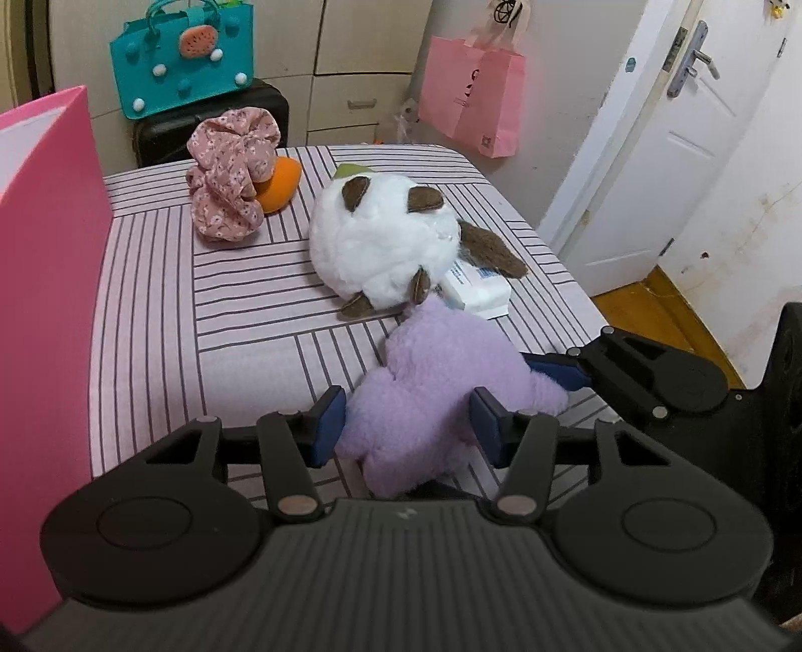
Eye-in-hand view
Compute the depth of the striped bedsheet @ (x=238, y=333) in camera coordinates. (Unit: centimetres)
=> 19.2 centimetres
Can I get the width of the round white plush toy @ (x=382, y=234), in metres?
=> 0.082 metres
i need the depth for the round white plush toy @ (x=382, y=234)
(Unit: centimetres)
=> 18.2 centimetres
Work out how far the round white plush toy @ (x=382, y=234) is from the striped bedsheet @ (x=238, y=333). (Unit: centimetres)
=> 9.6 centimetres
